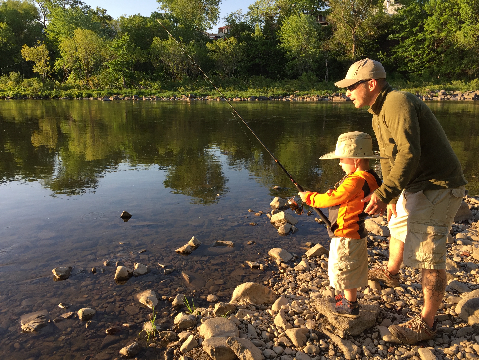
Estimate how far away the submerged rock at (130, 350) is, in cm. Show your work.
Edge pixels: (122, 354), (140, 345)
Real size ≈ 14.7 cm
Apparent size = √((140 − 122)² + (354 − 345)²) = 20 px
Focal length ≈ 360 px
Depth = focal length × real size ÷ apparent size = 360 × 14.7 ÷ 20 = 264.6 cm
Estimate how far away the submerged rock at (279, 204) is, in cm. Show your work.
Edge pixels: (270, 203), (289, 205)
Real size ≈ 29.5 cm
Apparent size = √((289 − 270)² + (205 − 203)²) = 19 px
Depth = focal length × real size ÷ apparent size = 360 × 29.5 ÷ 19 = 558.9 cm
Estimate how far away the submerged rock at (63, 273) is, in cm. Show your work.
Edge pixels: (52, 270), (71, 269)
Real size ≈ 19.5 cm
Apparent size = √((71 − 52)² + (270 − 269)²) = 19 px
Depth = focal length × real size ÷ apparent size = 360 × 19.5 ÷ 19 = 369.5 cm
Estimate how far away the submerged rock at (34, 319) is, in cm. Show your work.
Edge pixels: (20, 323), (49, 317)
Real size ≈ 23.4 cm
Apparent size = √((49 − 20)² + (323 − 317)²) = 30 px
Depth = focal length × real size ÷ apparent size = 360 × 23.4 ÷ 30 = 280.8 cm
